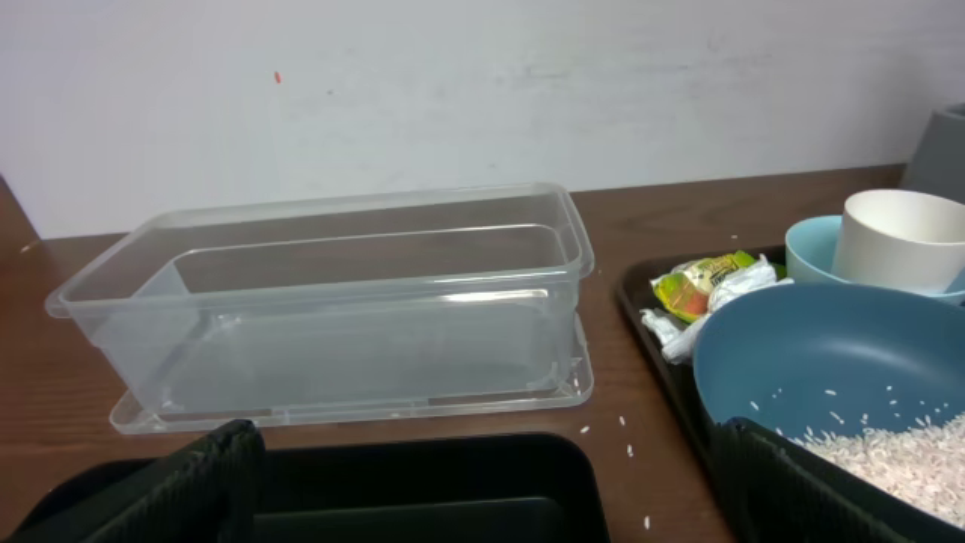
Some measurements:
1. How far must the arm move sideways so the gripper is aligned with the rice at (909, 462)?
Right by 0.223 meters
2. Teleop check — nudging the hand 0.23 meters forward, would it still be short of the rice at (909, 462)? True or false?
False
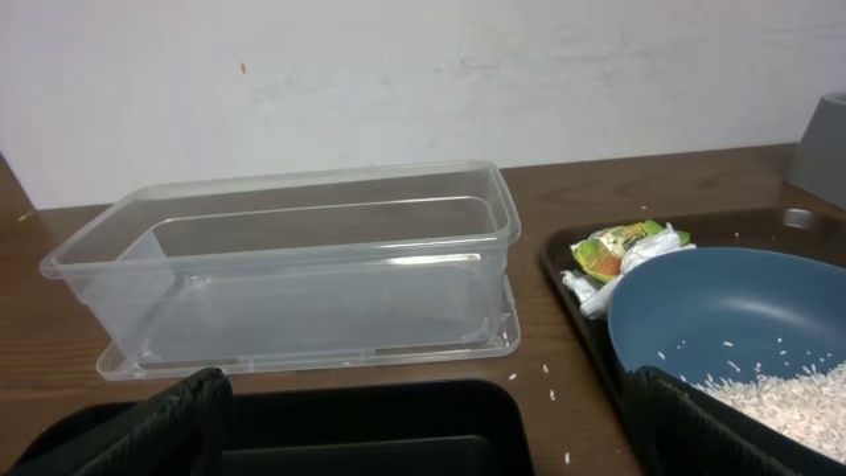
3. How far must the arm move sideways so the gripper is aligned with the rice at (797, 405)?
Right by 0.223 meters
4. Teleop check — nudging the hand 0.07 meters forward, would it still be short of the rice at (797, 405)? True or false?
True
